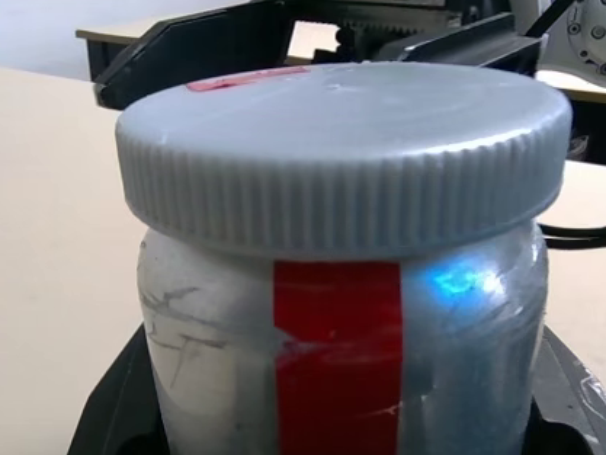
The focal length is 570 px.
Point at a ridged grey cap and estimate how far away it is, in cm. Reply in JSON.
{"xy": [340, 151], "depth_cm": 5.7}
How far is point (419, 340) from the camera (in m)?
0.063
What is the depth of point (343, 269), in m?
0.062
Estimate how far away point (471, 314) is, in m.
0.065
